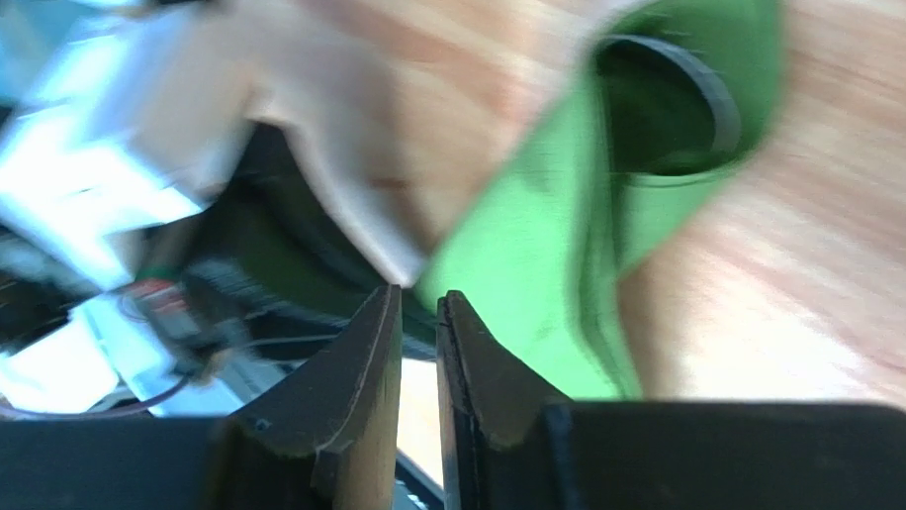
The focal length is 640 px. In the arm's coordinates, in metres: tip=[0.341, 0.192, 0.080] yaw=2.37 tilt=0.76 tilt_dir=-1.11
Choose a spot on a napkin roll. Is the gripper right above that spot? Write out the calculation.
Napkin roll: pixel (537, 257)
Going straight down, the gripper lands at: (542, 201)
Gap right in the picture: about 0.001 m
Gap up in the picture: about -0.020 m
Picture right, in the arm's axes = (cos(yaw), sin(yaw)) = (cos(2.37), sin(2.37)) = (-0.717, 0.697)
Picture up, in the arm's axes = (-sin(yaw), cos(yaw)) = (-0.697, -0.717)
Move = gap right * picture right + gap up * picture up = 0.001 * (-0.717, 0.697) + (-0.020) * (-0.697, -0.717) = (0.013, 0.015) m
Target = tip + move = (0.341, 0.192) + (0.013, 0.015) = (0.354, 0.207) m
Length of the move = sqrt(0.013^2 + 0.015^2) = 0.01985 m
Lined up (within 0.02 m)? 0.01985 < 0.02, so yes
